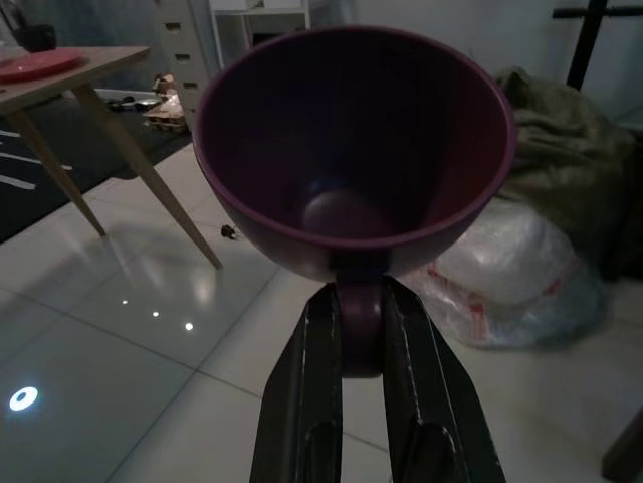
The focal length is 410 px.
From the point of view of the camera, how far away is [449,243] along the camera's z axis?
0.339 feet

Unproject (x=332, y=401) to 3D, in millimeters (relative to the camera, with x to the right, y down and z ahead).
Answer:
(1, 28, 72)

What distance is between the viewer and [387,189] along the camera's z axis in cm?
15.4

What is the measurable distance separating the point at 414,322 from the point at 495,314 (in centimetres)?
95.0

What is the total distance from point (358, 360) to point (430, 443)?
0.029 m

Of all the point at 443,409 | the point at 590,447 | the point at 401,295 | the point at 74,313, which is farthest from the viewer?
the point at 74,313

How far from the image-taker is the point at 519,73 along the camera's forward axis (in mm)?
1137

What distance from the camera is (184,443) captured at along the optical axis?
88.4 centimetres

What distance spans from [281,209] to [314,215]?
15mm

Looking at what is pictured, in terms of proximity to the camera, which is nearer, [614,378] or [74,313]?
[614,378]

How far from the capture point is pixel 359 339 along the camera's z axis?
9.0cm

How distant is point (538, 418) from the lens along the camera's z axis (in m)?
0.842

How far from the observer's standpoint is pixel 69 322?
121.4cm

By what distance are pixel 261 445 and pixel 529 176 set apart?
105.2 cm

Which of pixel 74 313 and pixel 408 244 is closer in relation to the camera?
pixel 408 244

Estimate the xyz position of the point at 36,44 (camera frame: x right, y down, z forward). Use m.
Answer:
(-0.685, -0.465, 0.969)

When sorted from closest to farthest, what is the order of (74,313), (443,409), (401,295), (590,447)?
(443,409)
(401,295)
(590,447)
(74,313)

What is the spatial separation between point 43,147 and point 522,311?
4.599 ft

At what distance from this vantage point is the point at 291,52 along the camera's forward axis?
12.1 cm

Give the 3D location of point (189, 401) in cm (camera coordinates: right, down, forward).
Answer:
(-32.1, 37.7, 96.1)

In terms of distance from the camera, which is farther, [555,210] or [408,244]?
[555,210]

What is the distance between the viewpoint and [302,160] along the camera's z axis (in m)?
0.152

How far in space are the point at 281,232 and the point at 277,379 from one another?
0.031 meters
